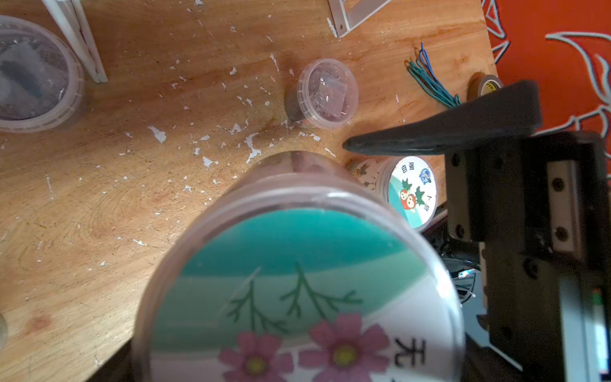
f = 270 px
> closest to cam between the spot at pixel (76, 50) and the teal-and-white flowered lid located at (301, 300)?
The teal-and-white flowered lid located at (301, 300)
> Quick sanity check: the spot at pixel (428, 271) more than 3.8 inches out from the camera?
No
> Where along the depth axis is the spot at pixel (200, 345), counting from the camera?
2.6 inches
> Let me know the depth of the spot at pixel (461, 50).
19.0 inches
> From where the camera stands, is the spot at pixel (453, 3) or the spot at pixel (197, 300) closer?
The spot at pixel (197, 300)
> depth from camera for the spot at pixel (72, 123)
8.9 inches
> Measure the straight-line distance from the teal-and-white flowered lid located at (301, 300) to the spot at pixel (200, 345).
1.0 inches
